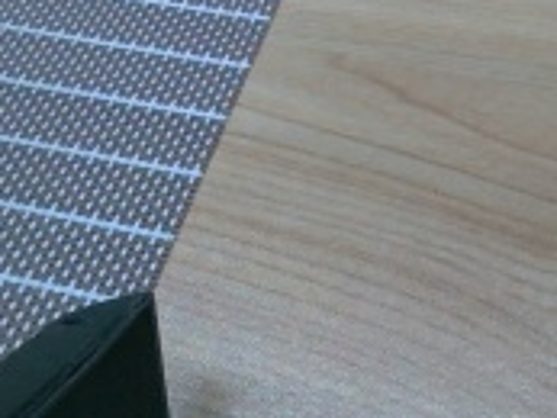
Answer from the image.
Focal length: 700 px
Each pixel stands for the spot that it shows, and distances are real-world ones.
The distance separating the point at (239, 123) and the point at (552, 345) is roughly 3 inches.
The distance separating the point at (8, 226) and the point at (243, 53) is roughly 2 inches.
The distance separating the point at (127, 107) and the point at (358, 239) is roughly 2 inches.
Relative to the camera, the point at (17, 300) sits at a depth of 5 inches.
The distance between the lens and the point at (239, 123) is 5 inches.
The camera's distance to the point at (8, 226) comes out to 5 inches.
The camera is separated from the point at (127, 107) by 5 inches.
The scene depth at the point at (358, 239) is 4 inches.
